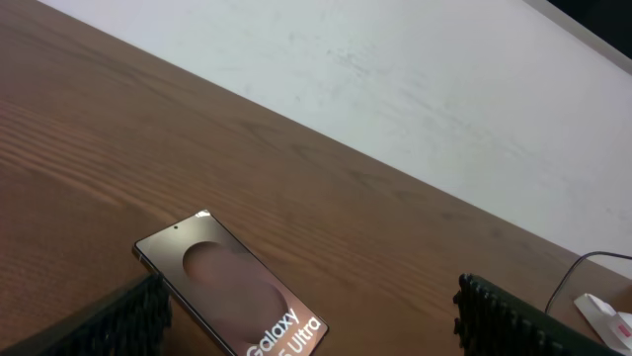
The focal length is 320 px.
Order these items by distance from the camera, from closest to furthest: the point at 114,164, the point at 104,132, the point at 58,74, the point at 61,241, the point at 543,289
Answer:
the point at 61,241
the point at 114,164
the point at 104,132
the point at 58,74
the point at 543,289

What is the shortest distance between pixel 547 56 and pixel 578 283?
462mm

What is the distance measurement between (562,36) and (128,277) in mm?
711

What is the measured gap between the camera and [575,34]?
542 mm

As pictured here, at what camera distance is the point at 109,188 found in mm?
293

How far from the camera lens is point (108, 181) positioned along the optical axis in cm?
29.8

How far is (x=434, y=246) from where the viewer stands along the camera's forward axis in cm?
49.4

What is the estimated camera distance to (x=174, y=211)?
0.308 m

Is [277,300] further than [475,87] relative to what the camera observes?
No

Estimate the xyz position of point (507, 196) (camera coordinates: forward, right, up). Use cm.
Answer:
(71.5, 42.2, -3.9)

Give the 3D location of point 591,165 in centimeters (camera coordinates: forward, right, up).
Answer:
(67.7, 58.0, 2.8)

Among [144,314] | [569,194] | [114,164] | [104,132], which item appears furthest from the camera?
[569,194]

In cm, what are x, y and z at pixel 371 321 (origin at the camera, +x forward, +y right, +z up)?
(31.8, 5.3, -14.2)

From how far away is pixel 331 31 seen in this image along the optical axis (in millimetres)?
528

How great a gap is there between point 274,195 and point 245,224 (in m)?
0.072

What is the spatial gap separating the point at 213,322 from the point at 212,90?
419 millimetres

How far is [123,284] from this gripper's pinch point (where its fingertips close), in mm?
203

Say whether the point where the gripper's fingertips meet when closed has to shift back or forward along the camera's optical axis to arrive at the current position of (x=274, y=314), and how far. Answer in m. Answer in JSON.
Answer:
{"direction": "forward", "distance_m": 0.165}

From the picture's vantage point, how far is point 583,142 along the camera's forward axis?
648mm

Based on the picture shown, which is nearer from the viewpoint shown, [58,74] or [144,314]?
[144,314]

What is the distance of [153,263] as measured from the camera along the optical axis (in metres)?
0.247

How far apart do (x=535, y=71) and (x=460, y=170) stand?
22.3cm

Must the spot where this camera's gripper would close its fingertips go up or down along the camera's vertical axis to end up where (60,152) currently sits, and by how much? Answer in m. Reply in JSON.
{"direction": "up", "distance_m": 0.058}

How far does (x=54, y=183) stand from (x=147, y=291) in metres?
0.254

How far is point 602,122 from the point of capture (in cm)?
62.6

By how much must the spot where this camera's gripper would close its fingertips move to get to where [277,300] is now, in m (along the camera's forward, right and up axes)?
(0.178, -0.034, -0.070)

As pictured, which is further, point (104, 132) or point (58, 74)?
point (58, 74)
